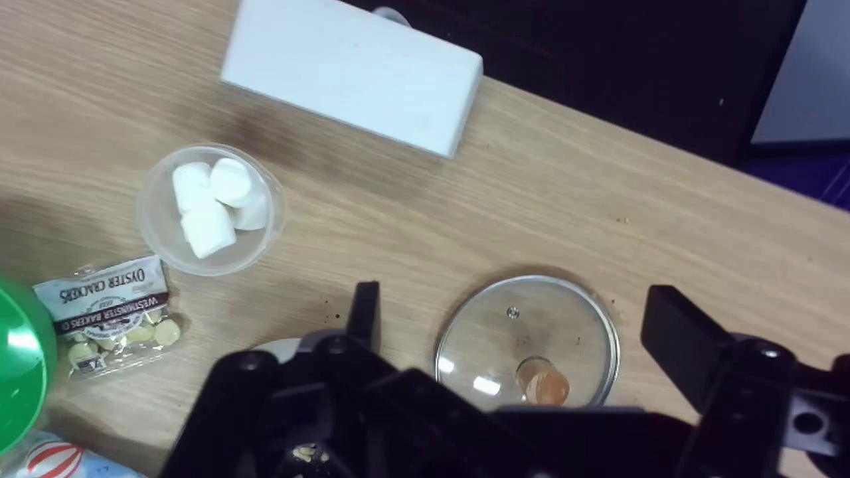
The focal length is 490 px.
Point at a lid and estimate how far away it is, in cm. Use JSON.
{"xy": [532, 317], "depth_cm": 44.1}
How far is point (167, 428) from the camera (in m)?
0.424
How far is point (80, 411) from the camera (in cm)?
41.3
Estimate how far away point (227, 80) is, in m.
0.330
